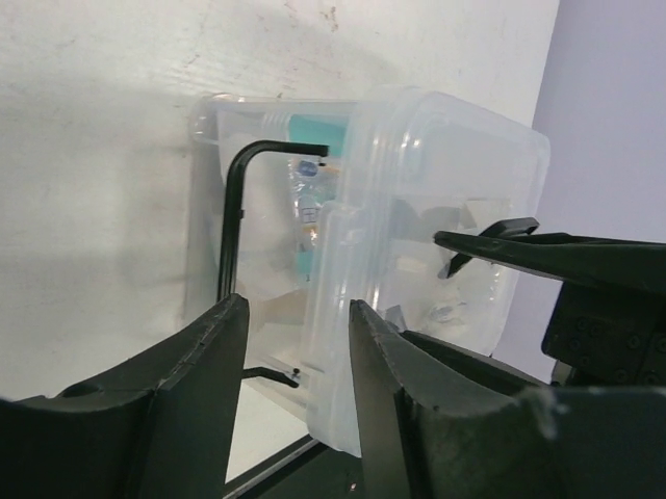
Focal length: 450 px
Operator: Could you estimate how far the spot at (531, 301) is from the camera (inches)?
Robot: roughly 33.5in
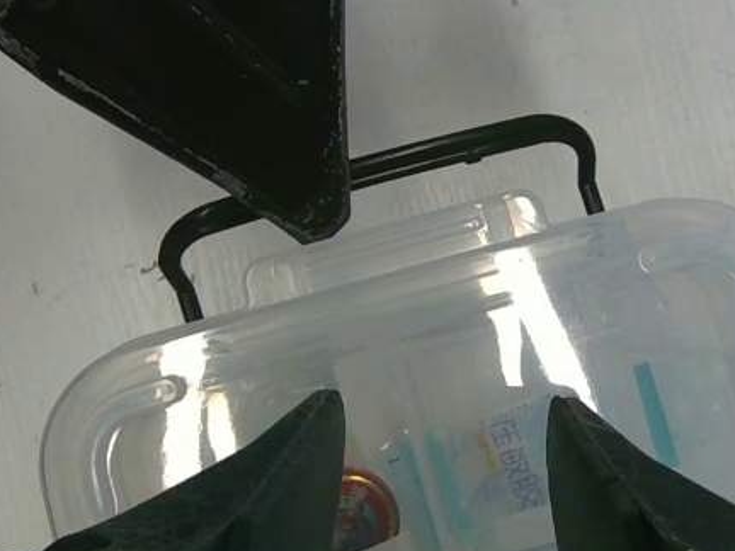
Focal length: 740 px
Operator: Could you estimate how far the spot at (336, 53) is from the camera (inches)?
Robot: roughly 5.8in
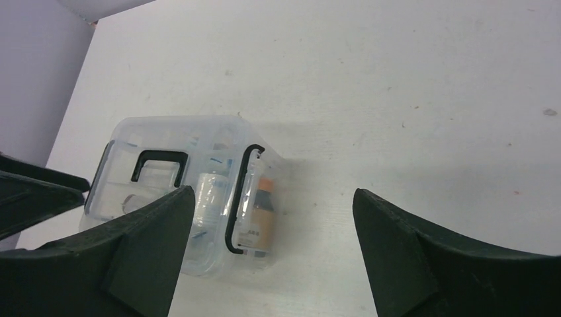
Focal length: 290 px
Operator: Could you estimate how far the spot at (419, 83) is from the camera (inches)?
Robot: roughly 14.8in
